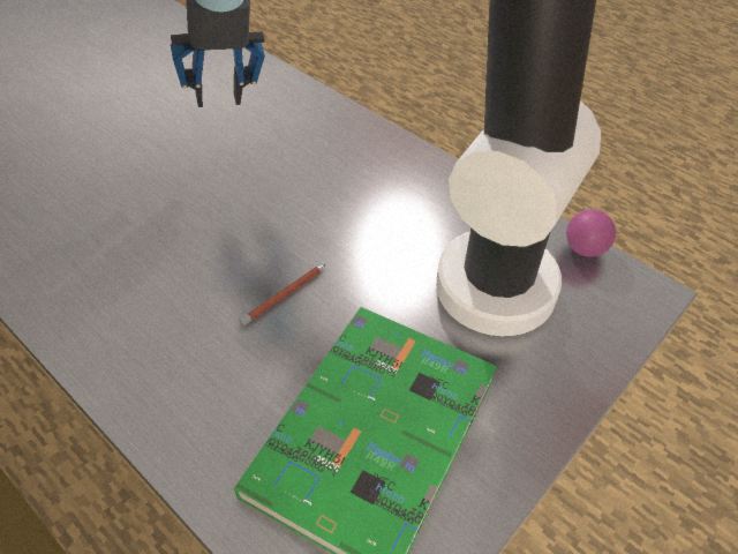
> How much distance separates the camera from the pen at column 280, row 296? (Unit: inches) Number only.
29.5
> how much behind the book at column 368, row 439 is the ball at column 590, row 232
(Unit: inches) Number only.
5.7
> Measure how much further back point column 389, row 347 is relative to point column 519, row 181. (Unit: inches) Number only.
4.6
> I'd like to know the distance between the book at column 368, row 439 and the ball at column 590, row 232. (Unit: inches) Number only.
14.1
